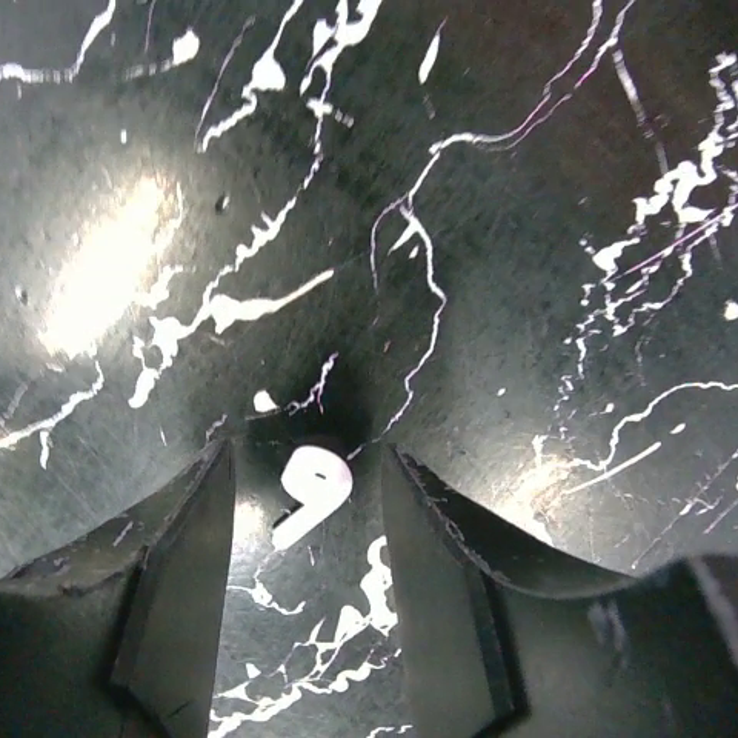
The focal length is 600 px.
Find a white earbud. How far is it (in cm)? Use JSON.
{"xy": [312, 489], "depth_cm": 16.1}
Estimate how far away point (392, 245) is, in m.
0.154
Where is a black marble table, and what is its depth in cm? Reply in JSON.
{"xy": [89, 262], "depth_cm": 15.6}
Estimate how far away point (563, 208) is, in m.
0.152
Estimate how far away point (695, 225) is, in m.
0.152
